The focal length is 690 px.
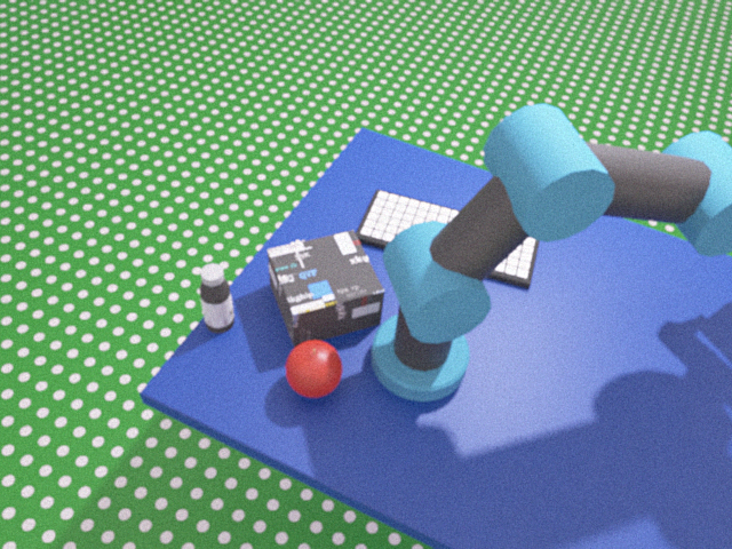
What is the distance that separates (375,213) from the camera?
1.189m

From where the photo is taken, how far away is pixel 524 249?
3.770ft

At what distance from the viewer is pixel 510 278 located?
1.109m

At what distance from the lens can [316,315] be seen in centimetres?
97.0

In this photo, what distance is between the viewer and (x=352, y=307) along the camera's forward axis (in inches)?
38.92

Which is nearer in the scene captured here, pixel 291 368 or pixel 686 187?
pixel 686 187

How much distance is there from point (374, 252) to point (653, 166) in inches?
19.33

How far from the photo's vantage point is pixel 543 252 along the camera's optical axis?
3.845 ft

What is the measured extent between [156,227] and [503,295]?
49.96 inches

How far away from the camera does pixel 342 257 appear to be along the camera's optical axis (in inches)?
40.40

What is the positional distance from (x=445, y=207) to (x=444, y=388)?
0.383 m

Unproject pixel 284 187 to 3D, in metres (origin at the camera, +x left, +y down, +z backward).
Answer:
(0.260, -0.278, -2.185)

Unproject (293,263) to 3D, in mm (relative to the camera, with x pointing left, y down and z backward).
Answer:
(107, -16, -1013)

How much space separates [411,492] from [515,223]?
0.368 metres

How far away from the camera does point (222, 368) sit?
3.215 feet

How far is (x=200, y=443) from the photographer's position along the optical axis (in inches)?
62.56

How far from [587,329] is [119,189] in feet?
5.173

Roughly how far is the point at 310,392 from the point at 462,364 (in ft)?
0.716

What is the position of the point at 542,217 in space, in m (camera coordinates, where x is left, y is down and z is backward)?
(-0.192, -0.061, -0.743)
